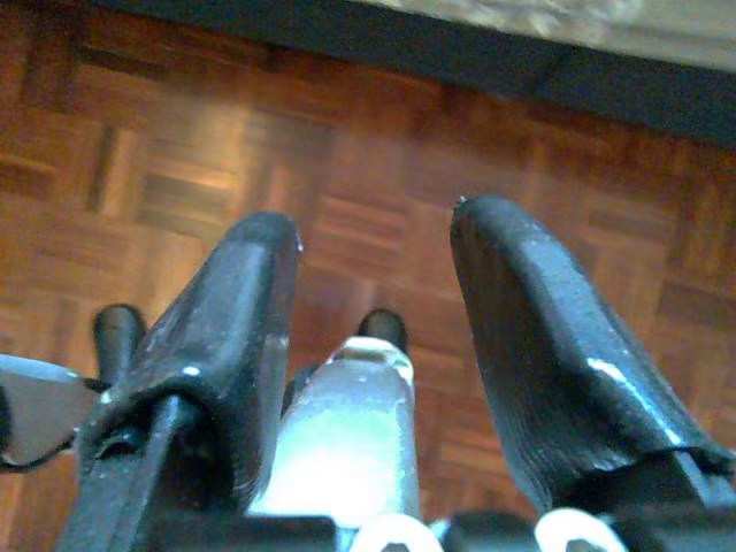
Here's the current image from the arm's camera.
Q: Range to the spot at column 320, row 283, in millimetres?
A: Roughly 665 millimetres.
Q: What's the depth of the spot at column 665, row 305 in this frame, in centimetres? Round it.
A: Roughly 68 centimetres.
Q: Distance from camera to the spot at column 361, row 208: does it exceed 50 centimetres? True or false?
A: True.
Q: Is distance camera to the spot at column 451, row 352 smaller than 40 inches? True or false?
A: True.
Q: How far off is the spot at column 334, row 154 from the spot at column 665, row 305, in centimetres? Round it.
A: Roughly 53 centimetres.
